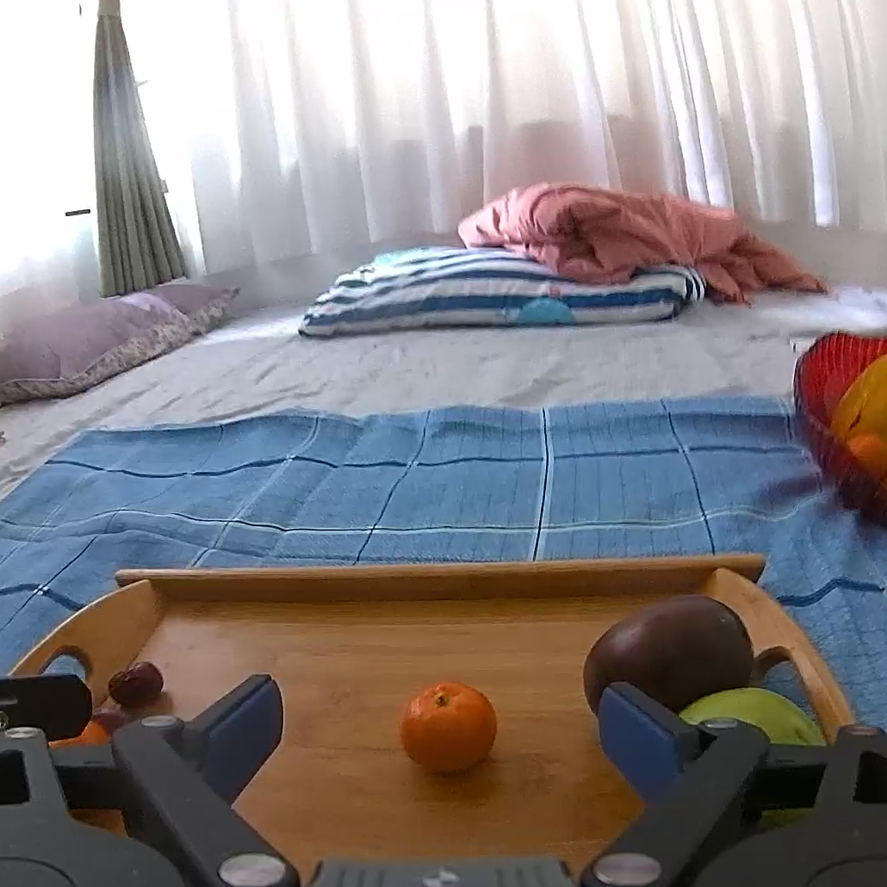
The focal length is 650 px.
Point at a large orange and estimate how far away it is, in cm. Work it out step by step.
Pixel: (448, 727)
Endpoints: (407, 707), (491, 749)
Span in the image = √((491 − 407)² + (749 − 707)²) = 94 px
True span ≈ 3.6 cm
Depth = focal length × true span ÷ span in the image = 650 × 3.6 ÷ 94 = 24.9 cm
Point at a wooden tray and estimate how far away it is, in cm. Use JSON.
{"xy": [352, 641], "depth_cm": 32.0}
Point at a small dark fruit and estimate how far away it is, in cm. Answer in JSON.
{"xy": [137, 684], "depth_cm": 28.2}
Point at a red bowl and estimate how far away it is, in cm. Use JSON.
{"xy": [840, 357], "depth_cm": 43.9}
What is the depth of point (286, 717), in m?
0.28
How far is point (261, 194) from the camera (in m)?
1.53
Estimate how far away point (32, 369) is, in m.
1.13
